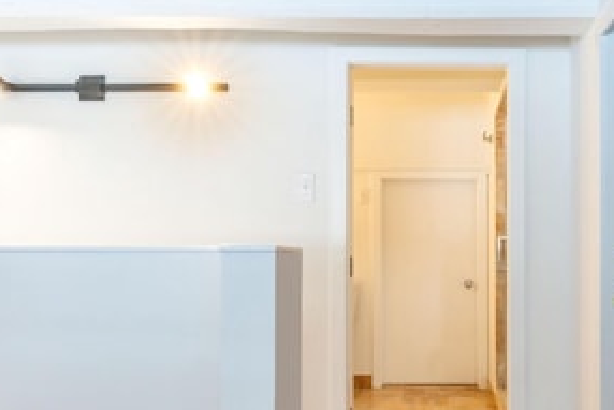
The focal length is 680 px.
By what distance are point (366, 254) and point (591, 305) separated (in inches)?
120

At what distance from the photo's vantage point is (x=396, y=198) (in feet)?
18.1

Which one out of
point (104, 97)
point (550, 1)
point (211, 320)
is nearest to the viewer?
point (211, 320)

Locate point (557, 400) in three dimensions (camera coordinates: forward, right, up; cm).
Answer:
(294, 115, -90)

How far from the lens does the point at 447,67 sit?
3.14m

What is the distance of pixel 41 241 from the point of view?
3391mm

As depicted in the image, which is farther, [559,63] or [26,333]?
[559,63]

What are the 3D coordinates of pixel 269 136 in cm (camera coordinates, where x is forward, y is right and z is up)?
(325, -15, 31)

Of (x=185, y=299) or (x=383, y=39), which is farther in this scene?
(x=383, y=39)

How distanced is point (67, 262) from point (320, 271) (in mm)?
1257

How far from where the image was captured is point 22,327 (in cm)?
217

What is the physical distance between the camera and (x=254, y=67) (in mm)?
3278

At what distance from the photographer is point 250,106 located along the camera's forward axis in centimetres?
327

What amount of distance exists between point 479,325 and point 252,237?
2.80m

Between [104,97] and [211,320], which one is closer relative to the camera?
[211,320]

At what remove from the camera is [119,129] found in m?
3.38

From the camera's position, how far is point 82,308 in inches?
84.5

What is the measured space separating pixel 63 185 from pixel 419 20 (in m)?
1.80

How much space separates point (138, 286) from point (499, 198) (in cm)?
250

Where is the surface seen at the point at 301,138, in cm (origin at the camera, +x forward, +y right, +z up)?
(322, 0, 30)

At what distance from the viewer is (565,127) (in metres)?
2.99

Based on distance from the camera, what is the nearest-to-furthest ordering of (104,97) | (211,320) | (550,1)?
(211,320), (550,1), (104,97)

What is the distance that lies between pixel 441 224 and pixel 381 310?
2.81ft
